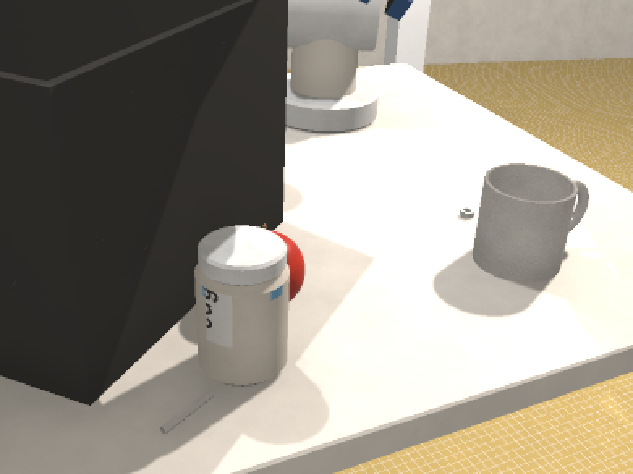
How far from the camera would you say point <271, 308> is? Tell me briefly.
Along the camera's viewing axis, point <271, 308> is 55.2 cm out.
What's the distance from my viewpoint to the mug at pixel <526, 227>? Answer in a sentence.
The estimated depth of the mug at pixel <526, 227> from the camera is 69.4 cm.
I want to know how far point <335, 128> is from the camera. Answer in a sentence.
In this image, the depth of point <335, 128> is roughly 99.9 cm.
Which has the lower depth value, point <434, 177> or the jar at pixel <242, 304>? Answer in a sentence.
Depth-wise, of point <434, 177> and the jar at pixel <242, 304>, the nearer is the jar at pixel <242, 304>.
